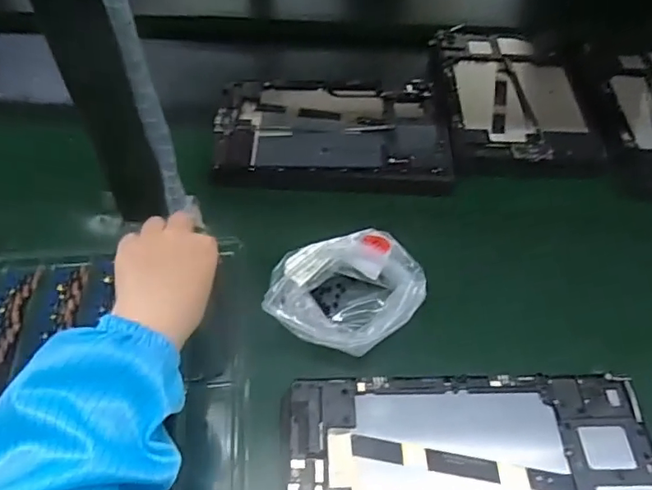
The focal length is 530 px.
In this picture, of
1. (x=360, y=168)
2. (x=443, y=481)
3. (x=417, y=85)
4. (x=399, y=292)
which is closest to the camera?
(x=443, y=481)

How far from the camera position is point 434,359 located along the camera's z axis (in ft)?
1.859

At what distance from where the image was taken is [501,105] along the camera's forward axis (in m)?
0.592

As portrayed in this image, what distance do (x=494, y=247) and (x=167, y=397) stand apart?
39.4 cm

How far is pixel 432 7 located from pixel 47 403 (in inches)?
53.79

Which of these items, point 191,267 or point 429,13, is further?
point 429,13

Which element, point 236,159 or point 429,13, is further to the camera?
point 429,13

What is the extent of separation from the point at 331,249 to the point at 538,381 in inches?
7.22

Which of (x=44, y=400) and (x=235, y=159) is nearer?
(x=44, y=400)

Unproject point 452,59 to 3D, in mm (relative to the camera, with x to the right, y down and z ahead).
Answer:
(153, -225, 645)

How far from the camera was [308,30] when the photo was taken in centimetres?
110.4

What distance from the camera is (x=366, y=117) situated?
0.575m

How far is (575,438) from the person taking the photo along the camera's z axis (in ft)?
1.169

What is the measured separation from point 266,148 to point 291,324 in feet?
0.735

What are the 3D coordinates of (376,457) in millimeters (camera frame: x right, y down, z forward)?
(33, 140, 349)

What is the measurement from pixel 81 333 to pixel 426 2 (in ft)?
4.336

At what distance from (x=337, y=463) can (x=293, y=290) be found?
0.436ft

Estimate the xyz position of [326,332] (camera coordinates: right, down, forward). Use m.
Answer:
(0.000, 0.065, 0.395)

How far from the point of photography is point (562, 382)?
37.9 centimetres

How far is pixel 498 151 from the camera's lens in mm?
542

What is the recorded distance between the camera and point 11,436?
0.281m

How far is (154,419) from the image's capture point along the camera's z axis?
0.301m

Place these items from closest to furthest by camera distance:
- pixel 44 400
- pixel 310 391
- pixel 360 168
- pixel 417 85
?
1. pixel 44 400
2. pixel 310 391
3. pixel 360 168
4. pixel 417 85
